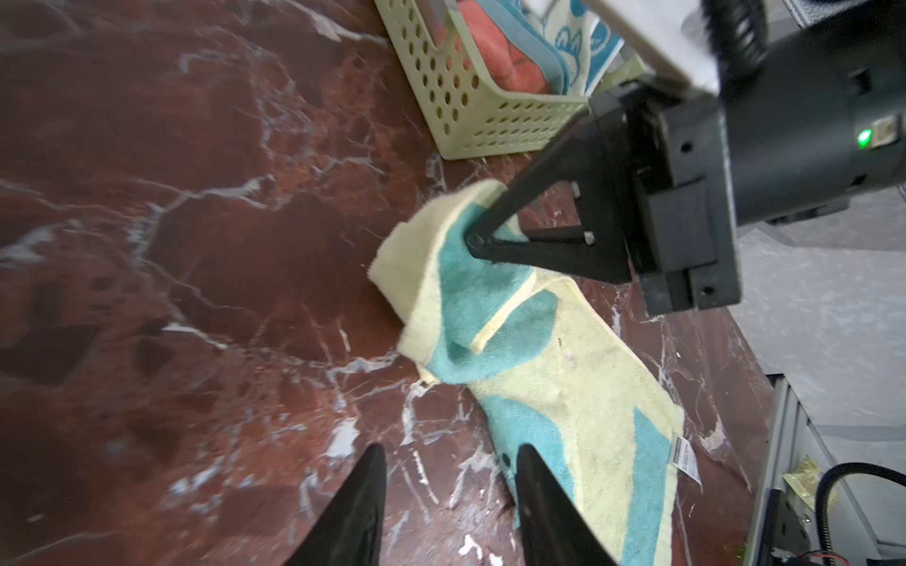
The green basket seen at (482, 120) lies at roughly 243 mm from the camera.
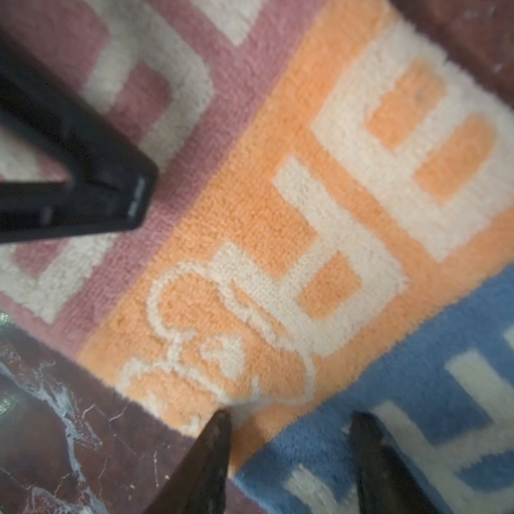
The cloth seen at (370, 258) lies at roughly 76 mm from the camera.
